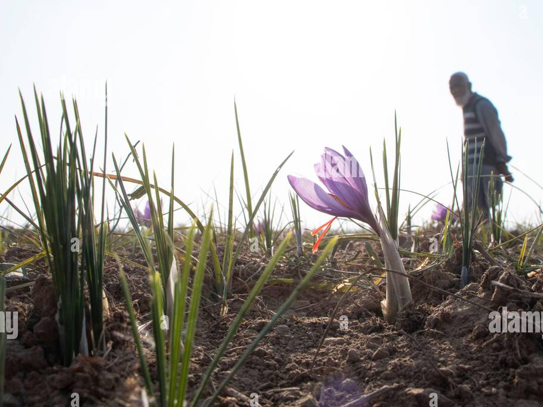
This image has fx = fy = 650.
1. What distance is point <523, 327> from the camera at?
19.3 inches
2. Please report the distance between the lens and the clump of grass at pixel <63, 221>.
17.2 inches
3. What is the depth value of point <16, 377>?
16.6 inches
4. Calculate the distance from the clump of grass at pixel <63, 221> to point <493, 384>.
12.4 inches
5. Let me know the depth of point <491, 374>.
18.4 inches
